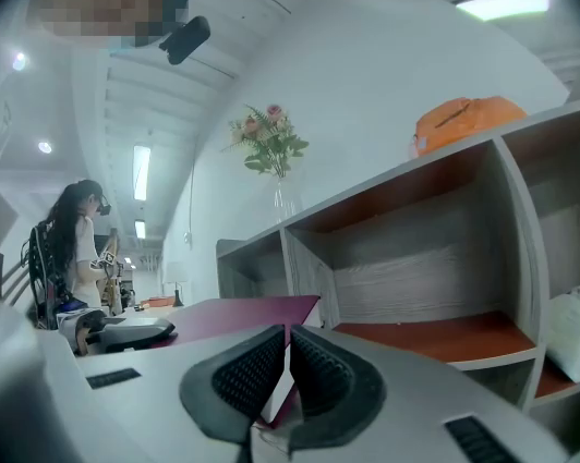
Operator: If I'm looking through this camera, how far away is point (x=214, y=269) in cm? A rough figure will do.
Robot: Around 87 centimetres.
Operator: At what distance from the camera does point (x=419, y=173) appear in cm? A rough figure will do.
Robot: Around 16 centimetres.
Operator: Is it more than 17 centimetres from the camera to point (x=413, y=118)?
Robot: Yes.
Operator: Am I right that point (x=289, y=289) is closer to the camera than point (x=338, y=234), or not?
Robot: Yes.
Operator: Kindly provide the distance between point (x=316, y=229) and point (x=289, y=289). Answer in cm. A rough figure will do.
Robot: Around 13 centimetres.
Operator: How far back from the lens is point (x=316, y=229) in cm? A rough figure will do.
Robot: Around 33 centimetres.
